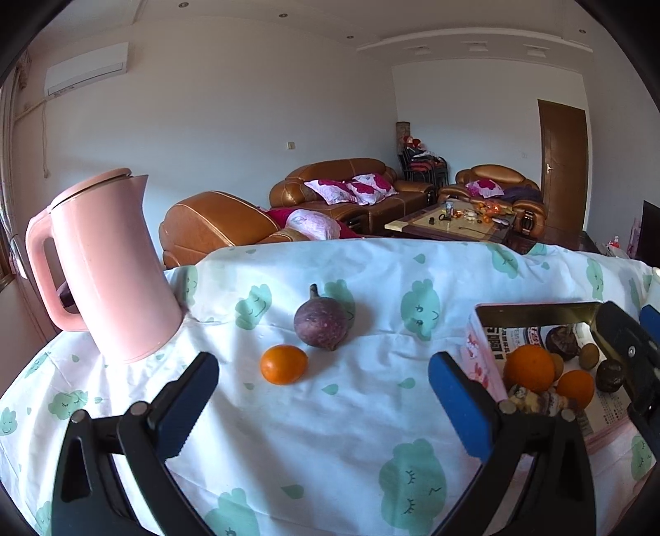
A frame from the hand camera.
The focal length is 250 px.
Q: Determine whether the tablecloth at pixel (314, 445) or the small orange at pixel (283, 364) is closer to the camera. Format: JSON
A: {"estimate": "tablecloth"}
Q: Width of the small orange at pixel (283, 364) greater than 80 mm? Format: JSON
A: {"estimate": false}
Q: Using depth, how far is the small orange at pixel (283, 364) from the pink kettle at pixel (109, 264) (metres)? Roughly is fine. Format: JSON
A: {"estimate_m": 0.21}
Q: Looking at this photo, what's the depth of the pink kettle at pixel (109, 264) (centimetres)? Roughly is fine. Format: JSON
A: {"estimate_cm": 20}
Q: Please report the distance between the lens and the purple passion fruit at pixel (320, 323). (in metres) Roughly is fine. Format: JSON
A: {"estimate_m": 0.22}
